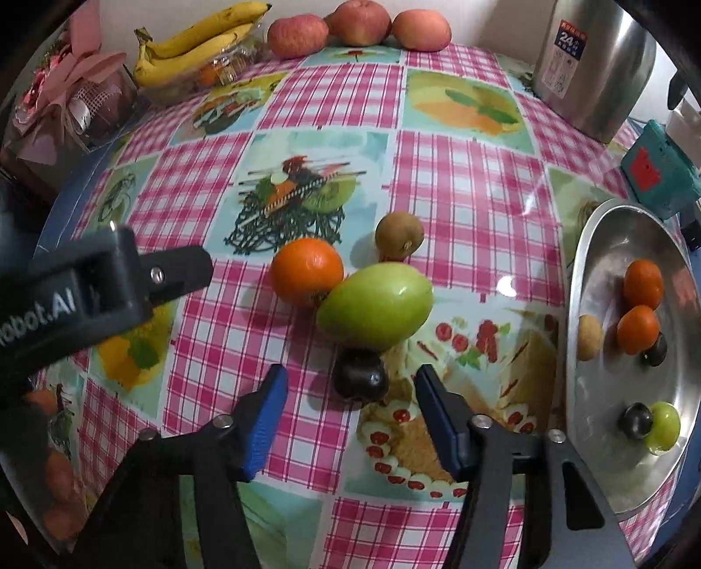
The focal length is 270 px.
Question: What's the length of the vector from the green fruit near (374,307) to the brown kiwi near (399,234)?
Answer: I'd say 4.3 centimeters.

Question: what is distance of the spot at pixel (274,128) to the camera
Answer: About 19.1 centimeters.

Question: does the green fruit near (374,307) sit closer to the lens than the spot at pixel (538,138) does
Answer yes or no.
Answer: Yes

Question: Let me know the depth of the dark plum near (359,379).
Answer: 11.6 centimeters from the camera.

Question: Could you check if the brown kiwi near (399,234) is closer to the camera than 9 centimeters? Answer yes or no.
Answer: No

